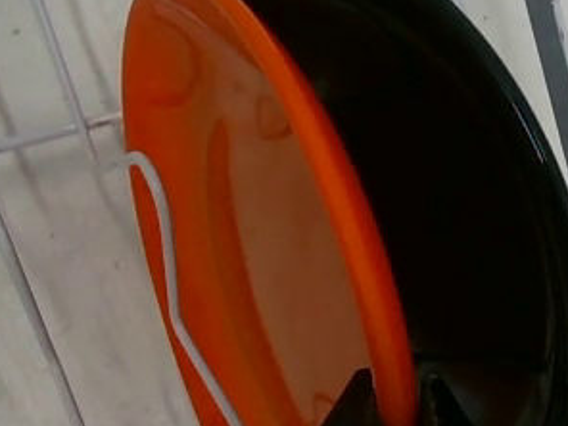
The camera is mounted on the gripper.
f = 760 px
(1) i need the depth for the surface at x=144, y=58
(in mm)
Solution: Looks like 200 millimetres.
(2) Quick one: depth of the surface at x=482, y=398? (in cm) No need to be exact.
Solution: That's 15 centimetres.
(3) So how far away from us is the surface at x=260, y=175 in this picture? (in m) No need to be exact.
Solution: Close to 0.18 metres.
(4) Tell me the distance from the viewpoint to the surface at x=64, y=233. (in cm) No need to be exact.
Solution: I'd say 25 centimetres.
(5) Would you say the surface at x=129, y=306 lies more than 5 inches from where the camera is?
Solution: Yes.
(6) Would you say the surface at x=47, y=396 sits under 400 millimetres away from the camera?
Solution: Yes.
